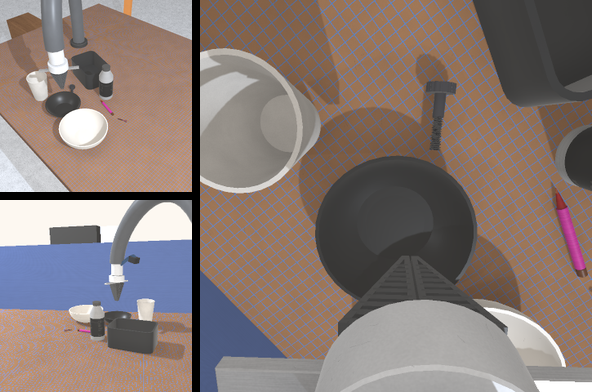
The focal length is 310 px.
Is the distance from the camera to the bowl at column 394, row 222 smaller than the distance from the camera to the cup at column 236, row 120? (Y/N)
N.
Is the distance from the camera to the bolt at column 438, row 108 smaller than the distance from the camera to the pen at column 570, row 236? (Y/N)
Y.
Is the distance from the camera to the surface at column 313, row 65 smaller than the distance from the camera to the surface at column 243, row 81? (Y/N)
N.
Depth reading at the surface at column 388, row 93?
10.1 inches.
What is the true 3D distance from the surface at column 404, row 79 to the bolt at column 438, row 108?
1.6 inches.
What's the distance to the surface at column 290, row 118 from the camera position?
10.0 inches.
